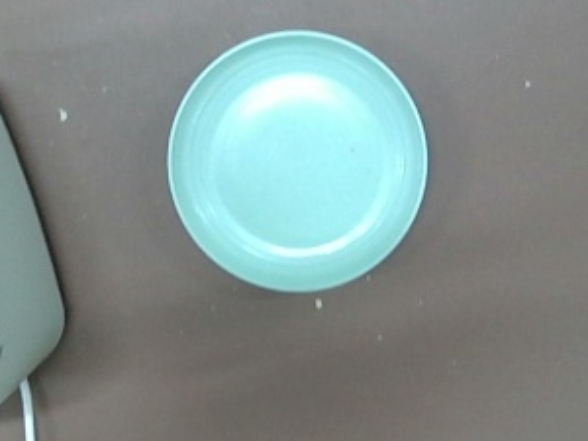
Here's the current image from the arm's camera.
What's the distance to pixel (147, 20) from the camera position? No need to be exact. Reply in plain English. The photo places pixel (147, 20) at a depth of 59 cm.
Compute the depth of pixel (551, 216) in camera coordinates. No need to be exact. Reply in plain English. Pixel (551, 216) has a depth from the camera of 61 cm.
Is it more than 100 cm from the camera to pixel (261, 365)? nope
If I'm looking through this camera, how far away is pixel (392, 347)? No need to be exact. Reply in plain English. The range from the camera to pixel (392, 347) is 63 cm.
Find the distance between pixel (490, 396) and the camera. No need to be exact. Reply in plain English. From where the picture was taken, pixel (490, 396) is about 64 cm away.
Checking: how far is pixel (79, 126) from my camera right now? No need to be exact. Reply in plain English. Seen from the camera, pixel (79, 126) lies at a depth of 60 cm.
